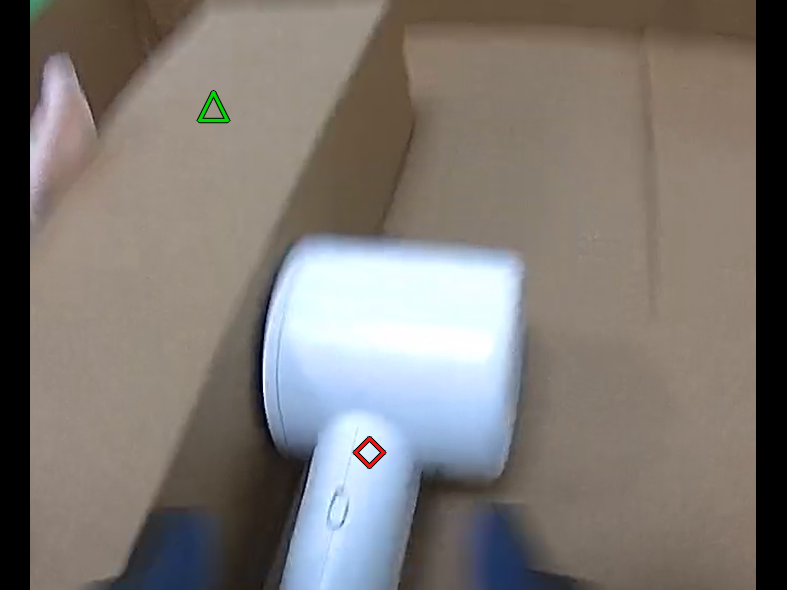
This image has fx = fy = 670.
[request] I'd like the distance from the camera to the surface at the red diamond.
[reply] It's roughly 144 millimetres from the lens.
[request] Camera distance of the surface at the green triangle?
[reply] Roughly 199 millimetres.
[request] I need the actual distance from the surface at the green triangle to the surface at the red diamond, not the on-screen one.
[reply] It comes to 122 millimetres.
